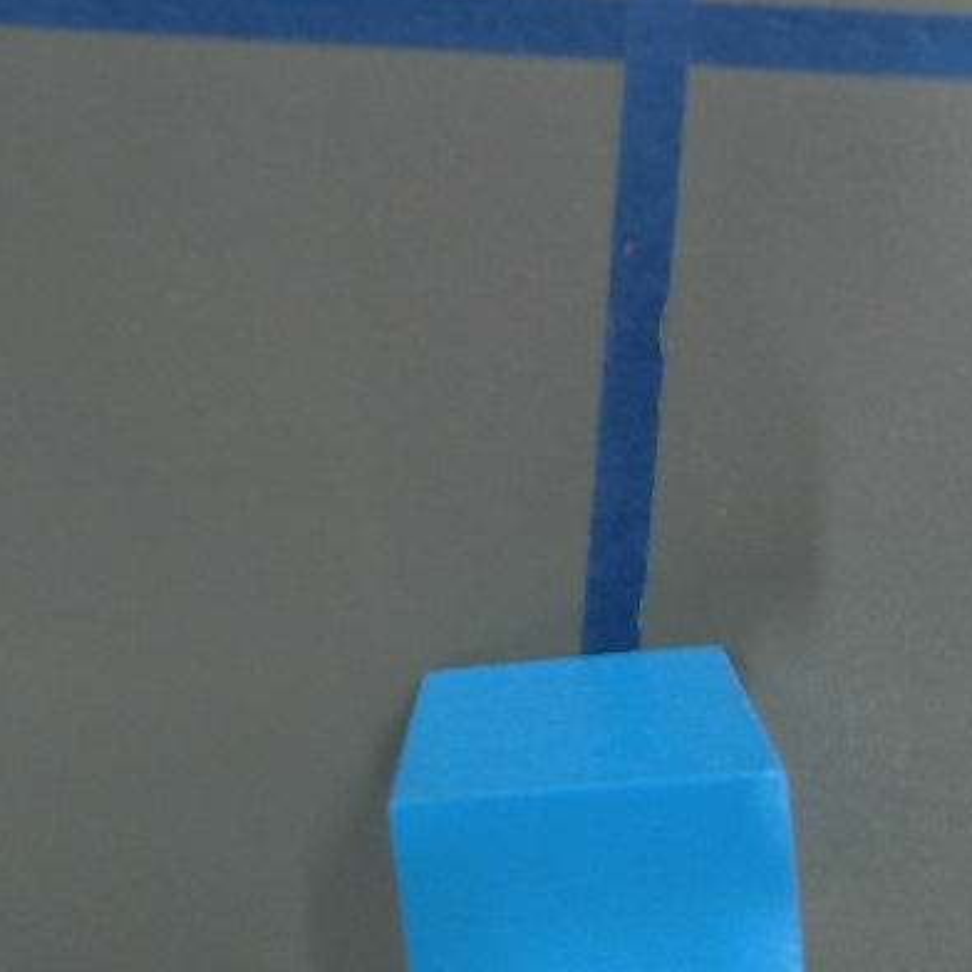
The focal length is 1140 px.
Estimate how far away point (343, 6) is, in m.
0.179
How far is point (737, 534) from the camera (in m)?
0.183
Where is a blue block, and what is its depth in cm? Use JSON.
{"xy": [591, 809], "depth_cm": 12.9}
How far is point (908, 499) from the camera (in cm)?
18.2
